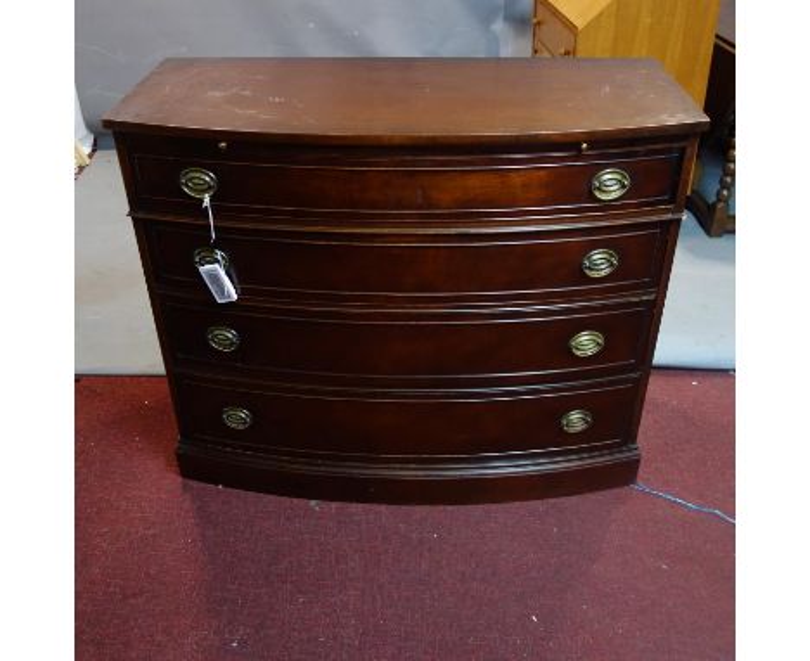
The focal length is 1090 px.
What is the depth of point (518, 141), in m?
1.766
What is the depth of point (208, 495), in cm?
227.1
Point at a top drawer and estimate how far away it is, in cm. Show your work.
Pixel: (392, 182)
Opposite edges: (132, 177), (677, 182)
Size in pixels = √((677 - 132)² + (182 - 177)²) = 545 px
True size ≈ 91.8 cm
Depth = focal length · true size / size in pixels = 1090 · 91.8 / 545 = 183.6 cm
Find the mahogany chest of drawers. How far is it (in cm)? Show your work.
Pixel: (405, 267)
Opposite edges: (141, 251), (665, 277)
Size in pixels = √((665 - 141)² + (277 - 251)²) = 525 px
True size ≈ 94.1 cm
Depth = focal length · true size / size in pixels = 1090 · 94.1 / 525 = 195.4 cm
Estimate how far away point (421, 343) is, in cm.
199.2
